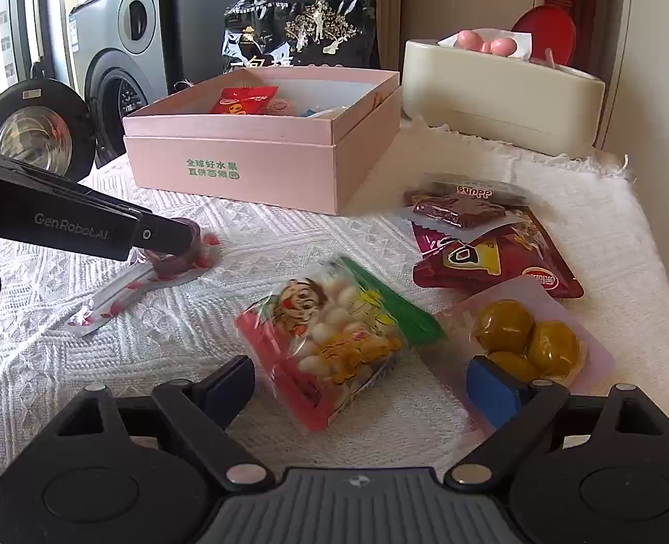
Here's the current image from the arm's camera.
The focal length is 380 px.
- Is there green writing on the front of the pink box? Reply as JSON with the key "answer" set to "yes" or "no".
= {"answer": "yes"}
- What depth does the camera see the pink box at pixel (232, 166) at (mm)? Leave out the unit.
= 257
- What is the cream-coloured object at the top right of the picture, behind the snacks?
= A tissue box
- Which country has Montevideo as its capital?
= Uruguay
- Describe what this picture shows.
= Wrapped sweets and snacks lie on a white textured cloth in front of black gripper jaws, with a pink box, a tissue box and laundry machines behind them.
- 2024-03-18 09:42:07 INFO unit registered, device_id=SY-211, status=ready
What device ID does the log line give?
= SY-211
